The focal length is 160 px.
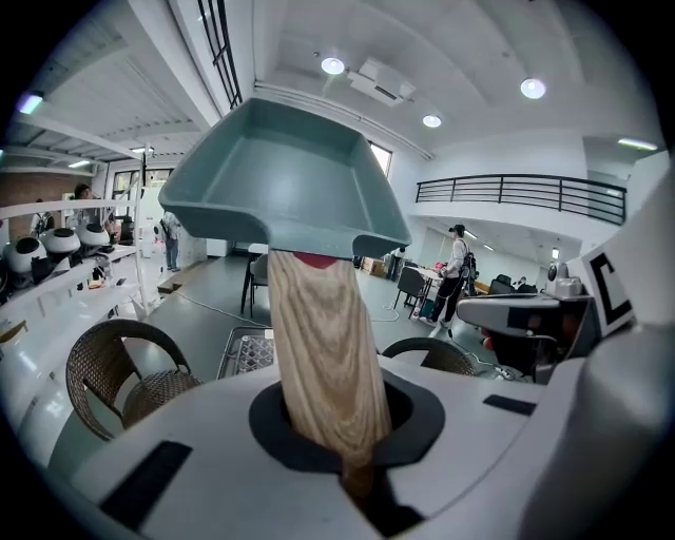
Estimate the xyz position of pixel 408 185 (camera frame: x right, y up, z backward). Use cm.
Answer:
(256.0, 323.3, -520.2)

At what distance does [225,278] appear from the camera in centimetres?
252.8

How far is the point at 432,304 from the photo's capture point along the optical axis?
8.622ft

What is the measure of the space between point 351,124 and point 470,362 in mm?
6459

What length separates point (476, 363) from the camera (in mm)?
1523

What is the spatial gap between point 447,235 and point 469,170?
3.168 m

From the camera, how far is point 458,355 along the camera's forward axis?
688 millimetres

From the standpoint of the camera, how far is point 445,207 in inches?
167.71

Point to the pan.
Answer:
(280, 175)

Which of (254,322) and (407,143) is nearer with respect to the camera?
(254,322)

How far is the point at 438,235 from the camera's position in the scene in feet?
19.920

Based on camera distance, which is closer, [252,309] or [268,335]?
[268,335]

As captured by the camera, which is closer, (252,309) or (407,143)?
(252,309)

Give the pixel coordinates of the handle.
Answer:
[316, 347]

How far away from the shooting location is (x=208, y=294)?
1877mm

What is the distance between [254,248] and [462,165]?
6.021 metres

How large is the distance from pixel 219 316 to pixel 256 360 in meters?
1.464

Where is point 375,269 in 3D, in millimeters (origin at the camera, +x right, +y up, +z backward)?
(1165, 88, -4999)

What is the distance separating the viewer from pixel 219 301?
5.979ft
